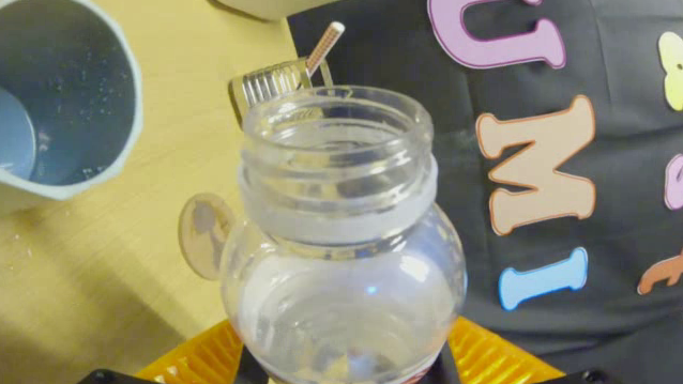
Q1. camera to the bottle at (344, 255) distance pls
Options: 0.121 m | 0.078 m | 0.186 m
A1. 0.078 m

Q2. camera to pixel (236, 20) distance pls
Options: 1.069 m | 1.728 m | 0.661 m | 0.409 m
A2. 0.409 m

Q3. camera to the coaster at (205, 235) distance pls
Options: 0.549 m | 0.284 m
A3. 0.284 m

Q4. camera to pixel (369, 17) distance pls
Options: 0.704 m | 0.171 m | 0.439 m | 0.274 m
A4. 0.704 m

